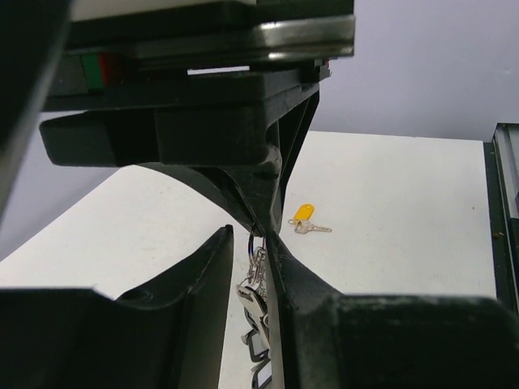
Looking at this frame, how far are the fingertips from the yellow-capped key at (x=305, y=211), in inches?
14.1 inches

